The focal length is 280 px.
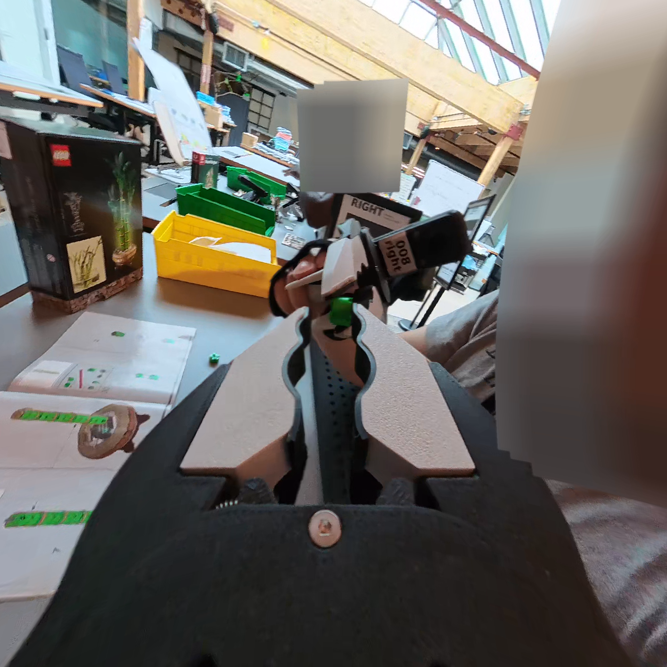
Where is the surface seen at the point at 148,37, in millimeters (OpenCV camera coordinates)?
(-3131, -5004, 4728)

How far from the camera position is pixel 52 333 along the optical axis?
0.423 m

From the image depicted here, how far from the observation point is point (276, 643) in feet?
0.126

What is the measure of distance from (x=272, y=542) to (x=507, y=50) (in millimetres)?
7101

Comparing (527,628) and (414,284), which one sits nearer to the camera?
(527,628)

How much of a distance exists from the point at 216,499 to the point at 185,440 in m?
0.018

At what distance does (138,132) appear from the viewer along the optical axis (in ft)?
14.907

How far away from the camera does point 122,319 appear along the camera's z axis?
1.630ft

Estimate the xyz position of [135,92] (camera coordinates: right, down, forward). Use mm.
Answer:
(-3302, -4020, 4662)

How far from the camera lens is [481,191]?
144.98 inches

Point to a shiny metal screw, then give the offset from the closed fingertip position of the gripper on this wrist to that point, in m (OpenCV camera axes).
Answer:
(324, 529), offset (-0.001, 0.051, -0.100)

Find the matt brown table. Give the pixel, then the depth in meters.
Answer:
(216,317), 0.603 meters

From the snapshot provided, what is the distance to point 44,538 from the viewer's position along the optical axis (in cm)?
24.7

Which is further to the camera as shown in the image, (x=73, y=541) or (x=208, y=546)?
(x=73, y=541)

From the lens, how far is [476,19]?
499.7 centimetres

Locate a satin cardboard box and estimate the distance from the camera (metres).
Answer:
[77, 213], 0.418 metres

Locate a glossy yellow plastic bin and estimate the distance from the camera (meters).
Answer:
(216,260), 0.650 meters

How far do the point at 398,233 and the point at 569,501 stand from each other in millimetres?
290

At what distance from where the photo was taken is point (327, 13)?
473.4 cm

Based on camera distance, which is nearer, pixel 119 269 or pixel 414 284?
pixel 119 269

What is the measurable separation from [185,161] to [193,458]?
5.147ft
